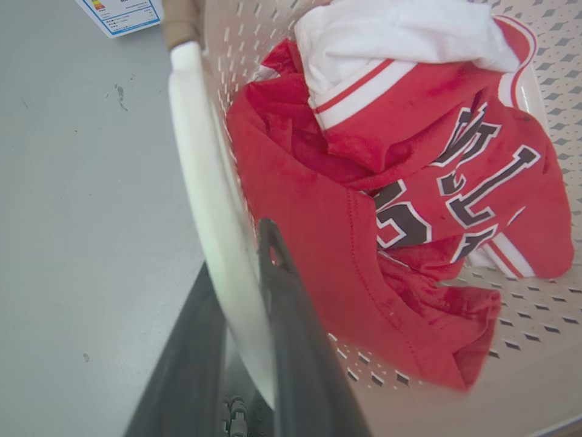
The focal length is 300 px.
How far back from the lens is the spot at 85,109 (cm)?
30.3 centimetres
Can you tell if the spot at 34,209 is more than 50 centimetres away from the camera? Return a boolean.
false
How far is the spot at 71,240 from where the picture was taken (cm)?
31.6 centimetres
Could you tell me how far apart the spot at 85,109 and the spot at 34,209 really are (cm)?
13.1 centimetres
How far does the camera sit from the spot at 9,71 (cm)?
29.0 centimetres
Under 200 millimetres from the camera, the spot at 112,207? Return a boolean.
false
